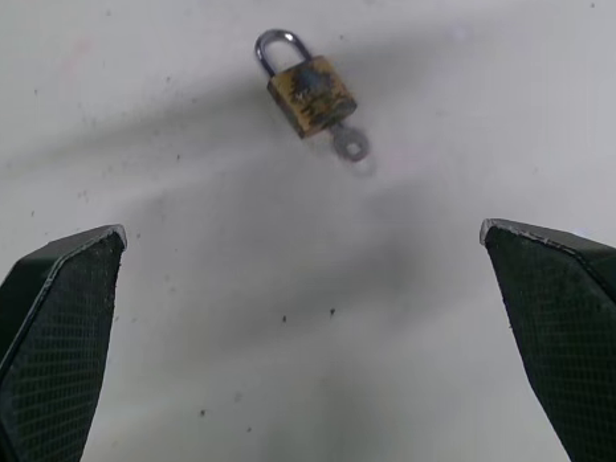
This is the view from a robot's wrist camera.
- Which is further into the scene, the point at (x=261, y=432) or the point at (x=255, y=148)? Tell me briefly.
- Looks like the point at (x=255, y=148).
- Which is further into the scene, the point at (x=305, y=8) or the point at (x=258, y=399)? Tell me briefly.
- Looks like the point at (x=305, y=8).
- Which is further into the scene, the point at (x=357, y=21) or the point at (x=24, y=391)? Tell me briefly.
- Looks like the point at (x=357, y=21).
- Please estimate how far the point at (x=24, y=391) lies from the point at (x=258, y=399). In centimeters, please. Round it. Answer in a sentence.
- It's about 9 cm.
- Can you tell how far the point at (x=383, y=155) is from the camera? In centimeters, please. Round it. Tell me briefly.
- 18 cm from the camera.
- The point at (x=357, y=21) is how far from the point at (x=305, y=8)? In centimeters, please. Round it. Answer in a sentence.
- My estimate is 2 cm.
